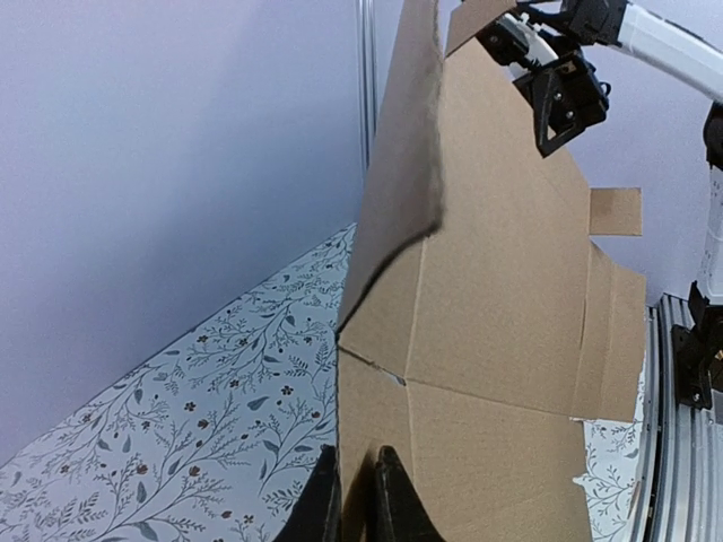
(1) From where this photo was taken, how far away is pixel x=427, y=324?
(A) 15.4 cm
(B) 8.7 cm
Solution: A
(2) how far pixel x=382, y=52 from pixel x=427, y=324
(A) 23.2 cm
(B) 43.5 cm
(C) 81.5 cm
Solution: C
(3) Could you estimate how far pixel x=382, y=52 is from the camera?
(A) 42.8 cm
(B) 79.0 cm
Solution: B
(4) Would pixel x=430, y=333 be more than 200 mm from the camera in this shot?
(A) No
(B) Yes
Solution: A
